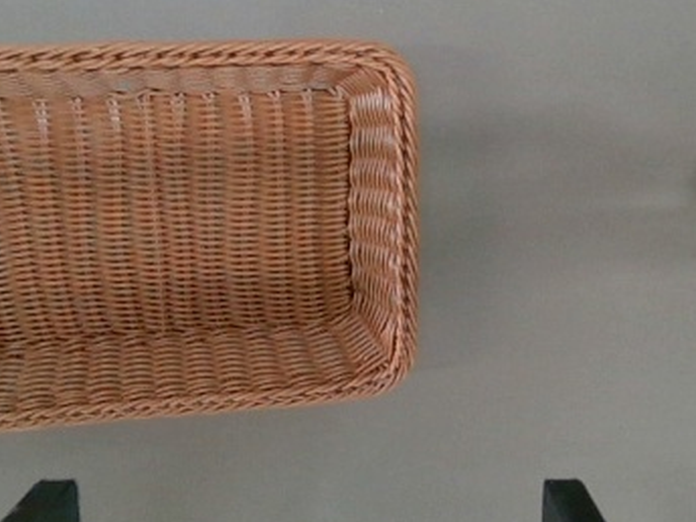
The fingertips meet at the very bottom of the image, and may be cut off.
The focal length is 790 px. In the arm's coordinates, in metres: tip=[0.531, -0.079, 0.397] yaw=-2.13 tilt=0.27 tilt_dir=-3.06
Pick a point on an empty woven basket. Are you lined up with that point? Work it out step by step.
Empty woven basket: pixel (116, 237)
Spot straight below the gripper: (251, 125)
Offset right in the picture ≈ -0.097 m
Offset up in the picture ≈ -0.073 m
Picture right, in the arm's axes = (cos(yaw), sin(yaw)) = (cos(-2.13), sin(-2.13)) = (-0.531, -0.848)
Picture up, in the arm's axes = (-sin(yaw), cos(yaw)) = (0.848, -0.531)
Move = offset right · picture right + offset up · picture up = -0.097 · (-0.531, -0.848) + (-0.073) · (0.848, -0.531) = (-0.010, 0.121) m
Target = tip + move = (0.531, -0.079) + (-0.010, 0.121) = (0.521, 0.042) m
Length of the move = √((-0.010)² + 0.121²) = 0.121 m
Lined up (within 0.02 m)? 0.121 ≥ 0.02, so no
